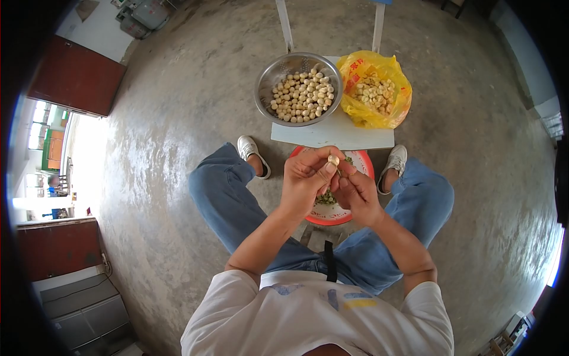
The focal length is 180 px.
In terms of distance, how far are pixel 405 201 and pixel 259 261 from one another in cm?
34.8

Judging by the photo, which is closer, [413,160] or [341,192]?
[341,192]

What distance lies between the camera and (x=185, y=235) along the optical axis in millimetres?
913

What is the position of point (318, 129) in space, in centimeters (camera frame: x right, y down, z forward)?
(7.0, -13.2, 45.1)

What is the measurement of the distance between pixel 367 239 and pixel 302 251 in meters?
0.17

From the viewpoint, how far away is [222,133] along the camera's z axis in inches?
34.52

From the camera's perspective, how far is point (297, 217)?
0.26 m

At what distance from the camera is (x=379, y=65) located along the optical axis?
1.042 feet

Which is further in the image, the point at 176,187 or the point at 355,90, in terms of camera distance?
the point at 176,187

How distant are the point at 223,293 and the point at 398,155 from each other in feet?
2.49

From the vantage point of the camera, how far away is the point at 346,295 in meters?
0.26

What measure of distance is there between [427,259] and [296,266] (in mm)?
307

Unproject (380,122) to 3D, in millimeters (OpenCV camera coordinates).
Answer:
(205, -133, 365)

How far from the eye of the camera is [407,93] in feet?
1.09

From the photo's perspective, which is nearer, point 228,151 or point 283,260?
point 283,260

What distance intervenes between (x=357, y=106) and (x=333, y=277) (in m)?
0.39

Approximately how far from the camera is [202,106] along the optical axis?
35.62 inches

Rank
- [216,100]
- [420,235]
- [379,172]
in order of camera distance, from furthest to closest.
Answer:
[216,100] → [379,172] → [420,235]

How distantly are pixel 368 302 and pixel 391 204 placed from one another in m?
0.27

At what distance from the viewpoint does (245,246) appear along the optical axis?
31.1cm

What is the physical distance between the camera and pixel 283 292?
0.830 ft

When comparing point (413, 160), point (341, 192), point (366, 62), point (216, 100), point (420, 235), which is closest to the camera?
point (341, 192)

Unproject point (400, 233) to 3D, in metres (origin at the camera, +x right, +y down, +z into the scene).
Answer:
(0.197, 0.095, 0.275)
